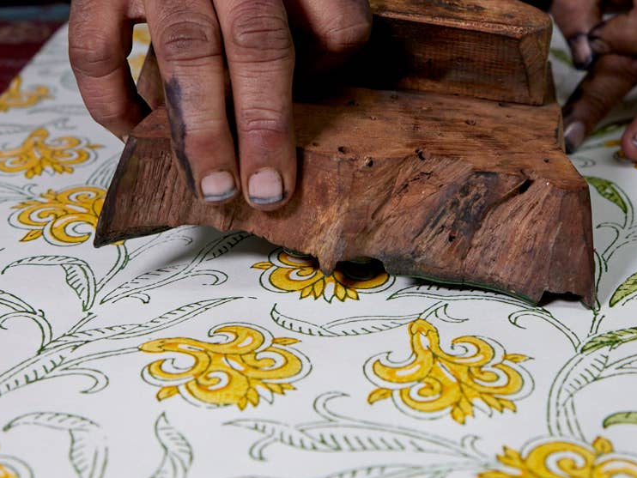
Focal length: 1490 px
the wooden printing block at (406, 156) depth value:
581 mm
